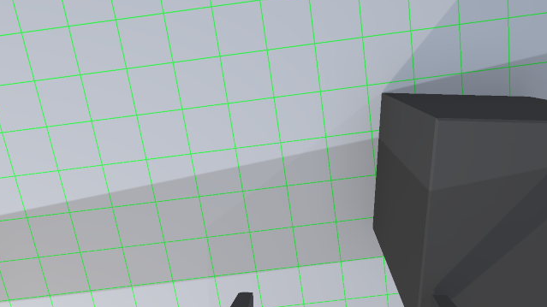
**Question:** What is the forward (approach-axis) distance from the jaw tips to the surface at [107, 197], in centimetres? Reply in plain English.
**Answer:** That'd be 9.1cm.

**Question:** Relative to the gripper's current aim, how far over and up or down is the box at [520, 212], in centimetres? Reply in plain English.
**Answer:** 6.1cm right and 3.4cm up.

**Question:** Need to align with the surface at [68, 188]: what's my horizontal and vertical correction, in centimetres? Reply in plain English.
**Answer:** 15.7cm left and 1.3cm up.

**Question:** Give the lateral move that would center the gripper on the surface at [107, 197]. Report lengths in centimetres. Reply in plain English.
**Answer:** About 13.4cm left.

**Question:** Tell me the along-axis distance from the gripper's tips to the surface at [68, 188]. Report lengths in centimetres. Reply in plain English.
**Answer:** Roughly 9.1cm.

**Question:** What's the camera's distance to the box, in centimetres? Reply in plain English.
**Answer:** That's 13.6cm.

